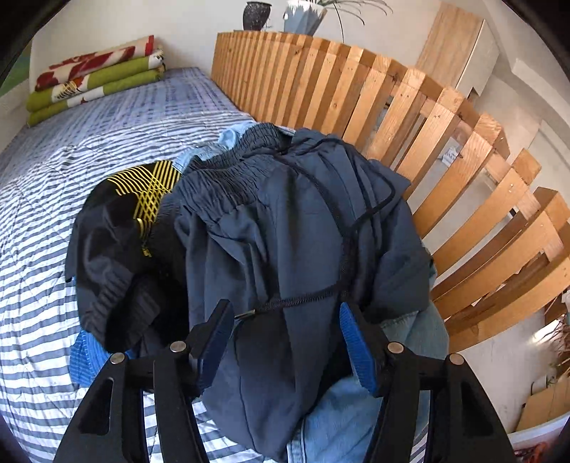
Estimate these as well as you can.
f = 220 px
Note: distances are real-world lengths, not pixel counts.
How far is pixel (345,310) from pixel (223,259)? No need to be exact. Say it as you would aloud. Nine centimetres
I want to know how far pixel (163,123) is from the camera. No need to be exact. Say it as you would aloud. Forty-four centimetres
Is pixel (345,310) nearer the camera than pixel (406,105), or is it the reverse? Pixel (345,310)
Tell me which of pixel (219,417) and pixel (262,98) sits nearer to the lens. Pixel (219,417)
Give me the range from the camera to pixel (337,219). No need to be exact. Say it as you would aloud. Fifteen centimetres
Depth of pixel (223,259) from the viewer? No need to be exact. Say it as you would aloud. Fifteen centimetres
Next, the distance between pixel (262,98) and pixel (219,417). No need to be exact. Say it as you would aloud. Sixty-two centimetres
